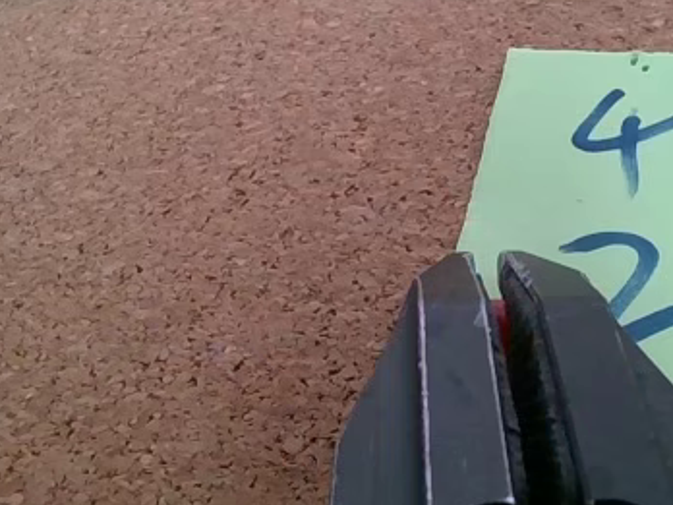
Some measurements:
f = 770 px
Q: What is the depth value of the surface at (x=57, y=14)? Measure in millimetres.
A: ~195 mm
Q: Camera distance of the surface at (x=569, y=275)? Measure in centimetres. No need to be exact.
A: ~9 cm
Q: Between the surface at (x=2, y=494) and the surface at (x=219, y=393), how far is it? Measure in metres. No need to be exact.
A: ~0.03 m
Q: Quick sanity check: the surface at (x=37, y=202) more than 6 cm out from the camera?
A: Yes
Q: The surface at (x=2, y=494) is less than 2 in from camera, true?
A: No
